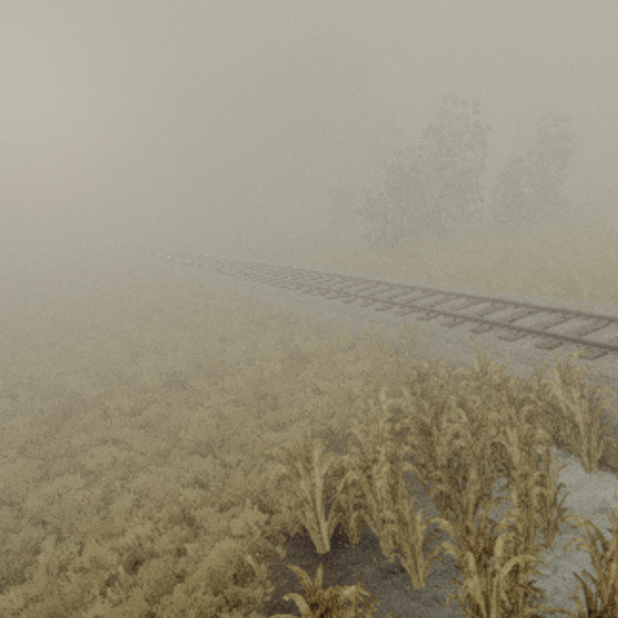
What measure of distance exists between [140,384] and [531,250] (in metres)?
16.6

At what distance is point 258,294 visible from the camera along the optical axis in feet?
91.3

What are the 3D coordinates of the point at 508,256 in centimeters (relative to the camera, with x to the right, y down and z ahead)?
(807, -210, 2391)

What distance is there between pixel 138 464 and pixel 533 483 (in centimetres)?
838

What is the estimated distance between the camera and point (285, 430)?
12.6m

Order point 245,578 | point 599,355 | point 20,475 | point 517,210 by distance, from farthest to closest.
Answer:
point 517,210, point 20,475, point 599,355, point 245,578

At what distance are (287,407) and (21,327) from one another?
2235 centimetres

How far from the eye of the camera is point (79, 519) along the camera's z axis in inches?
425

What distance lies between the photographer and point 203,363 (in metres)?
18.2

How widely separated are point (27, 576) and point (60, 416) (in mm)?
6736

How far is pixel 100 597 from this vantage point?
27.8 feet

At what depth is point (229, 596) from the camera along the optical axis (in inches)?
313

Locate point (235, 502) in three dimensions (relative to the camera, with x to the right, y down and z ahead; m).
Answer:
(-1.16, 3.22, 10.17)

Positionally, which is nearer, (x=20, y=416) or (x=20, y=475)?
(x=20, y=475)

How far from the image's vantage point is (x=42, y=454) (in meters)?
13.7

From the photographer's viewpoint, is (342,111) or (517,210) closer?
(517,210)

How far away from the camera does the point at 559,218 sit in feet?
107

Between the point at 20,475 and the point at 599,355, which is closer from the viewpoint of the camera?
the point at 599,355

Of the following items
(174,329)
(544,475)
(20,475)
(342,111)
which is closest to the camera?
(544,475)
